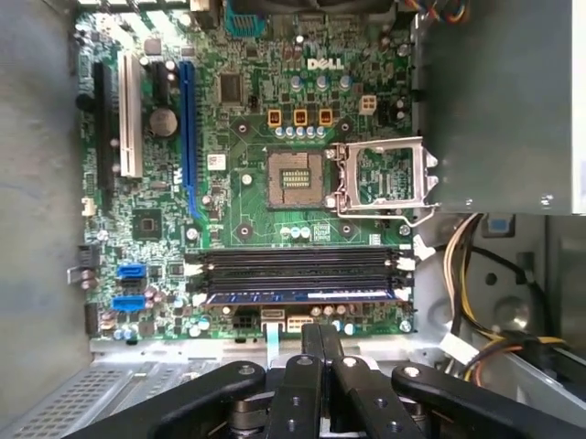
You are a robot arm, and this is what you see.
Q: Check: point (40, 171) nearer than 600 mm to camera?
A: yep
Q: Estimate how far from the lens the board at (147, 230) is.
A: Close to 26.6 cm.
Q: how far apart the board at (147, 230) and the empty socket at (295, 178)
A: The distance is about 11.5 cm.
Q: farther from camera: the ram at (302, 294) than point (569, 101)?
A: yep
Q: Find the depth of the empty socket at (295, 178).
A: It's roughly 26.4 cm from the lens.
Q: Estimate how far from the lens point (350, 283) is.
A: Point (350, 283) sits about 26.3 cm away.
